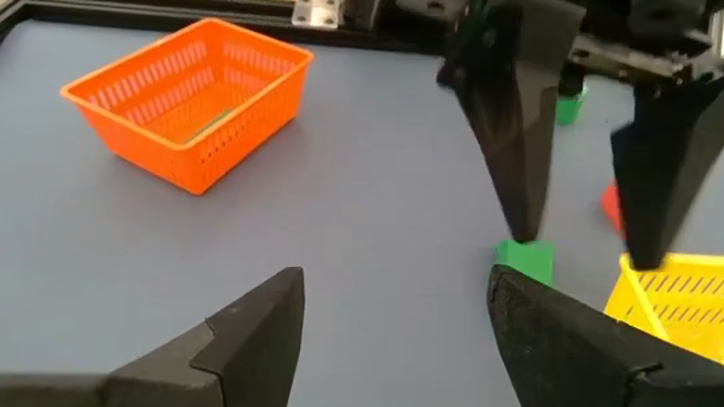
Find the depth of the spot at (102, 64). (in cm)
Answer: 41.6 centimetres
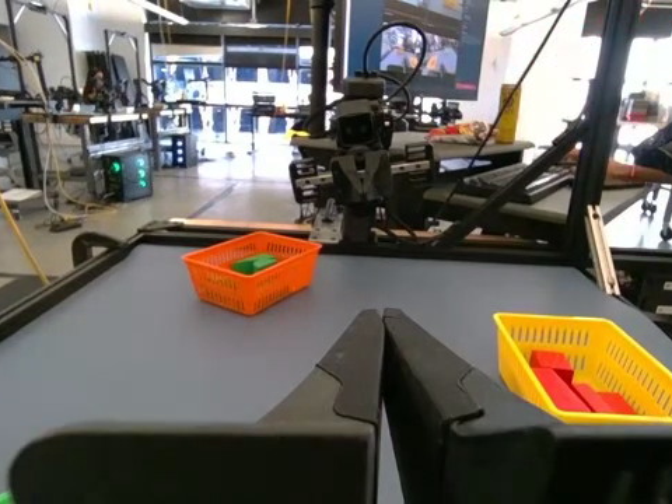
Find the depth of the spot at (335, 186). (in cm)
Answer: 59.4 centimetres
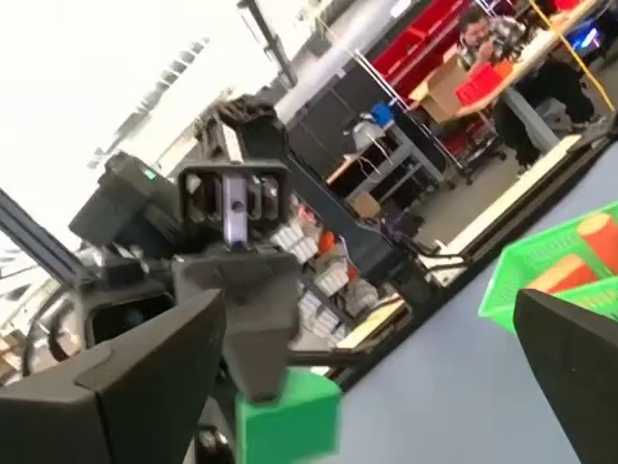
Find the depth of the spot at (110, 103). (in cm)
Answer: 347.0 centimetres
